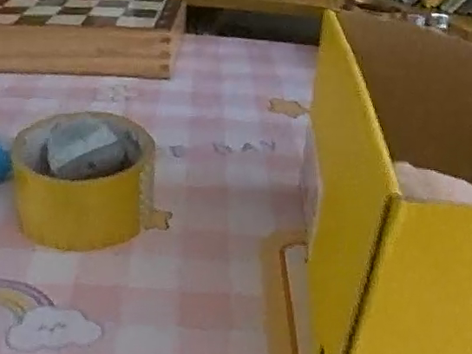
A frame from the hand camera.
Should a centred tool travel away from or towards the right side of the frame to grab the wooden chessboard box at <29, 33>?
away from
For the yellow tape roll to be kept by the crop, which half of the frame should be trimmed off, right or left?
right
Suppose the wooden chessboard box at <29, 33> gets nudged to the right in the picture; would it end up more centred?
yes
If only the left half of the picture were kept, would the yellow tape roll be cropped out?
no
